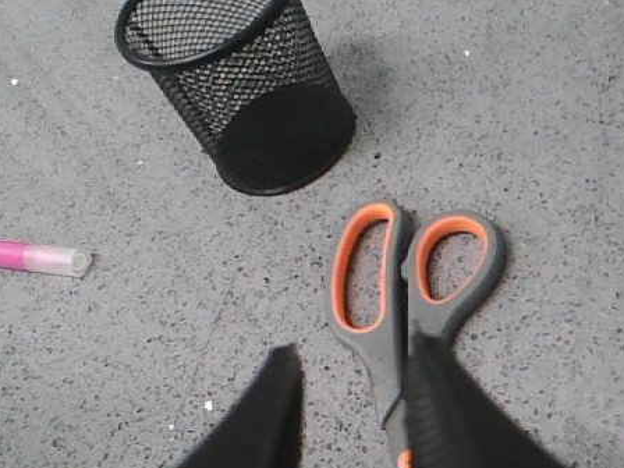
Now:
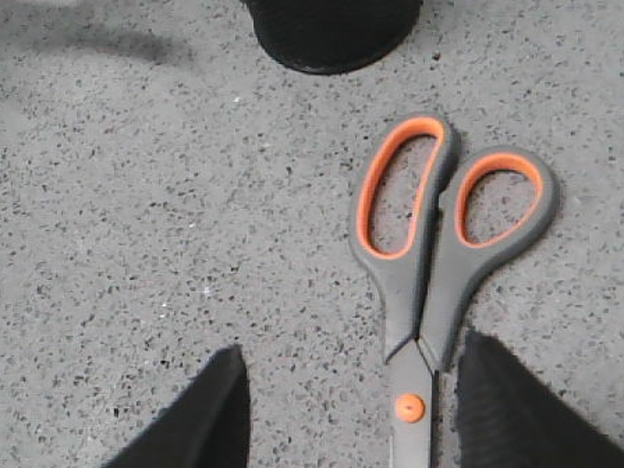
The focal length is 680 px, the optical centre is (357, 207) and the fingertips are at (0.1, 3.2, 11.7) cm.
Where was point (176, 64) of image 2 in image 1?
[154, 216]
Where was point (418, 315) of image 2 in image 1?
[403, 375]
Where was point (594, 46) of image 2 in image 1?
[507, 116]
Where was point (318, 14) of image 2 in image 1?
[266, 143]
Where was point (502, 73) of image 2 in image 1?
[435, 155]
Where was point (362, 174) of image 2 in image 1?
[331, 267]
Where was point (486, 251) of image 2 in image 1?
[451, 303]
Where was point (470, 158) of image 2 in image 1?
[421, 229]
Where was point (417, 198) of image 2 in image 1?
[382, 274]
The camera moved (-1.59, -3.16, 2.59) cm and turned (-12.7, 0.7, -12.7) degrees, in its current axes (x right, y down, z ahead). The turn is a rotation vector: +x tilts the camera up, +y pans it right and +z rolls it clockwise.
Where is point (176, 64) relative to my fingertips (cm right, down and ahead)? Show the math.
Same point in image 1: (154, 216)
Lens distortion: small
Without the rotation = (154, 216) rotated by (12.7, -0.7, 12.7) degrees = (159, 16)
Parallax in y = 16 - 64 = -48 px
Pixels from centre = 16 - 207 = -191 px
Depth = (focal length * move down - pixels from centre * move ahead) / parallax = (680 * (-3.16) - (-191) * 2.59) / (-48) = (-2148.8 - (-494.69)) / (-48) = -1654.11 / (-48) = 34.5 cm
Right of the camera = (x - centre x) * depth / focal length = (176 - 357) * 34.5 / 680 = -9.2 cm
Down from the camera = (y - centre y) * depth / focal length = (64 - 207) * 34.5 / 680 = -7.3 cm
Offset = (right, down, depth) - fingertips = (-9.2, -7.3, 34.5) - (0.1, 3.2, 11.7) = (-9.3, -10.5, 22.8) cm
Between the fingers? no
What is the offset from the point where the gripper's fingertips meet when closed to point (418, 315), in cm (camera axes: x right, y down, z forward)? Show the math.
Same point in image 1: (403, 375)
Lens distortion: small
Without the rotation = (403, 375) rotated by (12.7, -0.7, 12.7) degrees = (373, 227)
Parallax in y = 227 - 315 = -88 px
Pixels from centre = 227 - 207 = 20 px
Depth = (focal length * move down - pixels from centre * move ahead) / parallax = (680 * (-3.16) - 20 * 2.59) / (-88) = (-2148.8 - 51.8) / (-88) = -2200.6 / (-88) = 25.0 cm
Right of the camera = (x - centre x) * depth / focal length = (418 - 357) * 25.0 / 680 = 2.2 cm
Down from the camera = (y - centre y) * depth / focal length = (315 - 207) * 25.0 / 680 = 4.0 cm
Offset = (right, down, depth) - fingertips = (2.2, 4.0, 25.0) - (0.1, 3.2, 11.7) = (2.1, 0.8, 13.3) cm
Between the fingers? no
